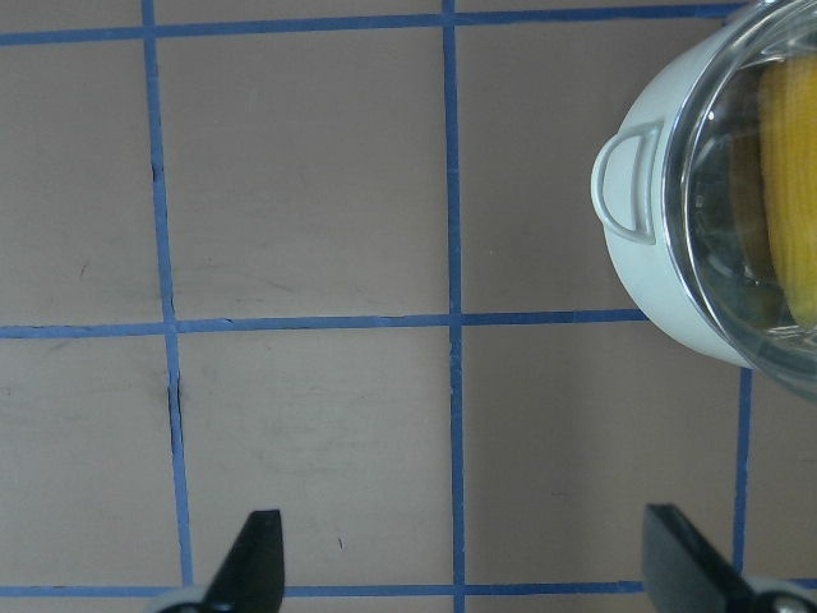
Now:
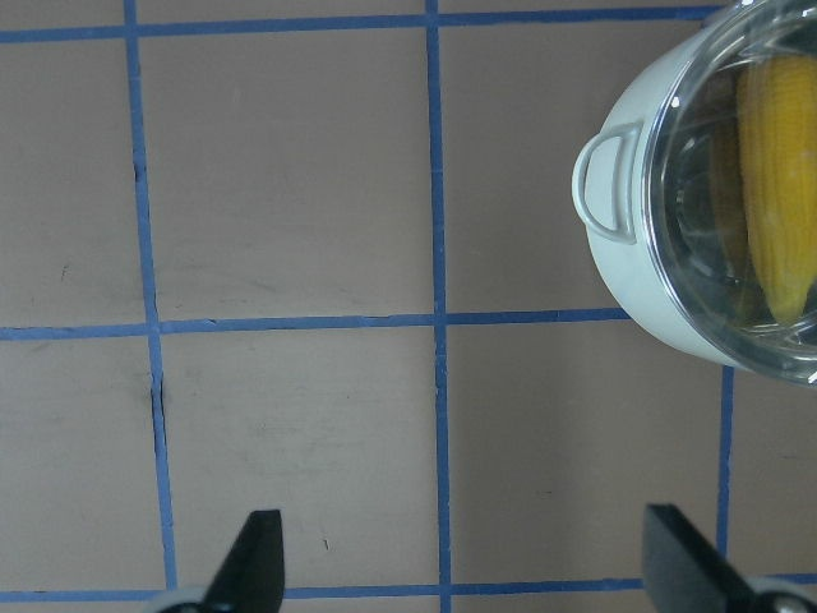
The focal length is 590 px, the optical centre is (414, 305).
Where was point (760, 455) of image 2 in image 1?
[778, 458]
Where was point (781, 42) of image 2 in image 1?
[804, 41]
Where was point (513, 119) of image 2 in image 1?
[530, 118]
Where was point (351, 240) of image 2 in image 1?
[367, 240]
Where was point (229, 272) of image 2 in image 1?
[245, 272]
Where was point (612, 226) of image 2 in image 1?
[631, 226]
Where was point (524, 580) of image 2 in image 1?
[538, 581]
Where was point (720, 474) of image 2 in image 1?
[738, 477]
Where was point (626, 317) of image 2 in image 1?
[643, 318]
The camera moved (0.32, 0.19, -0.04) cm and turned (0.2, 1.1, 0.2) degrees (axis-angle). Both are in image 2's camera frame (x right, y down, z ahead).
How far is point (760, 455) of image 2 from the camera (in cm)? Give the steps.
Match in image 1: (778, 458)
Lens distortion: small
With the camera's turn undone = (778, 458) rotated by (-0.2, -1.1, -0.2) degrees = (763, 457)
Disparity in x = 763 - 760 = 3 px, too small to triangulate
Depth ≈ 50.2 cm
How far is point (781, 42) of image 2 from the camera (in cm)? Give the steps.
Match in image 1: (804, 41)
Lens distortion: small
With the camera's turn undone = (804, 41) rotated by (-0.2, -1.1, -0.2) degrees = (786, 45)
Disparity in x = 786 - 781 = 5 px, too small to triangulate
Depth ≈ 36.9 cm
